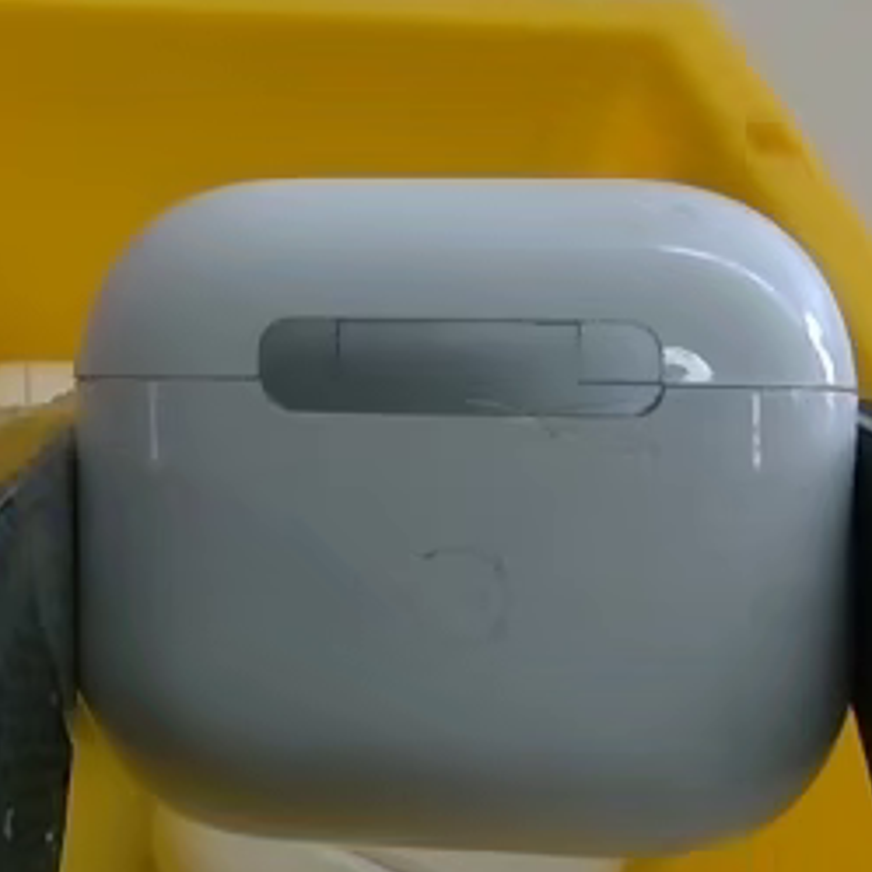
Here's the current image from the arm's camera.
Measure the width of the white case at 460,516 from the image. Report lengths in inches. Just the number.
2
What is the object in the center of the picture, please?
It is a white earbud charging case.
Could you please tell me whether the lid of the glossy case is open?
No, the lid is closed.
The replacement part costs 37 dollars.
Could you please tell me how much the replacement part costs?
37 dollars
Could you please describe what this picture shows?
A closed, glossy white earbud charging case with a hinge is held between two dark gripper fingers, with a large yellow object behind it.
